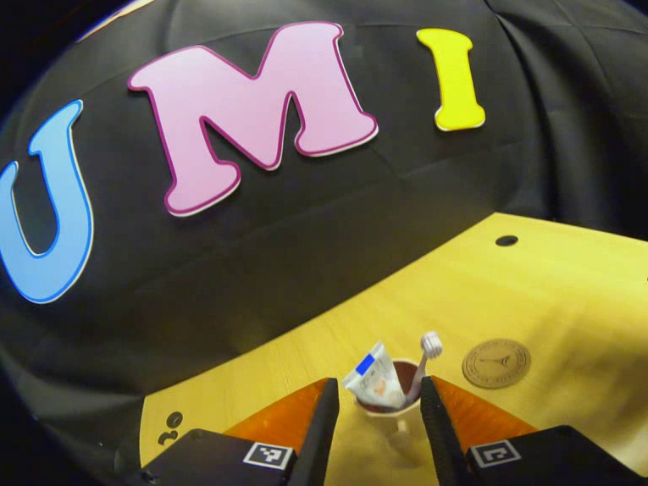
Input: Estimate the distance that separates the wooden desktop at (582, 305) and the round brown coaster at (496, 362).
A) 18.2 cm B) 81.9 cm C) 38.7 cm D) 173.7 cm
Output: A)
Input: How far back from the lens is the round brown coaster at (496, 362)?
A) 39.8 cm B) 26.0 cm
Output: B)
Input: Please give distance of the spot at (452, 371) from the spot at (538, 153).
A) 11.7 cm B) 41.9 cm C) 22.1 cm D) 79.4 cm
Output: D)
Input: For this image, determine the depth of the wooden desktop at (582, 305).
A) 12.5 cm B) 25.6 cm
Output: B)
